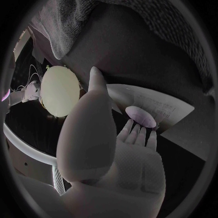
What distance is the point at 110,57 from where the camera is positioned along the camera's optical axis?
6.3 cm

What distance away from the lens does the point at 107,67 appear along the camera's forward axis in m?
0.080

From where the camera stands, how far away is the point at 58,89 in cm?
16.3

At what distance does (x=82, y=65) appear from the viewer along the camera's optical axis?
0.114 meters

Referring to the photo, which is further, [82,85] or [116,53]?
[82,85]

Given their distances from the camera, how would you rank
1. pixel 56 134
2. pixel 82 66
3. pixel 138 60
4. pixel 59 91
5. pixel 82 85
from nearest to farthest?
pixel 138 60, pixel 82 66, pixel 59 91, pixel 82 85, pixel 56 134

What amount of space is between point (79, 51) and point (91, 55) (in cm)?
3.0

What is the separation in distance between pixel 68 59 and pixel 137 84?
171mm

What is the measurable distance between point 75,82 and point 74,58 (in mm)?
102

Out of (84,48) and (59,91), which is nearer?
(84,48)

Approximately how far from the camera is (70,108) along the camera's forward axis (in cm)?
20.6

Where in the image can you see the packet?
(156, 106)

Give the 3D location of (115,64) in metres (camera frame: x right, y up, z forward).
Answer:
(0.007, 0.043, 0.067)

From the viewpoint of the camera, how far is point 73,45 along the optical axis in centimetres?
7.2

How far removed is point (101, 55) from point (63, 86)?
17.8 cm

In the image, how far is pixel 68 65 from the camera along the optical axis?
159mm

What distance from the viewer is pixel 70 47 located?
6.5 centimetres

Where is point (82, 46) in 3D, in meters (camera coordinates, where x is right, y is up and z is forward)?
(-0.038, 0.072, 0.067)
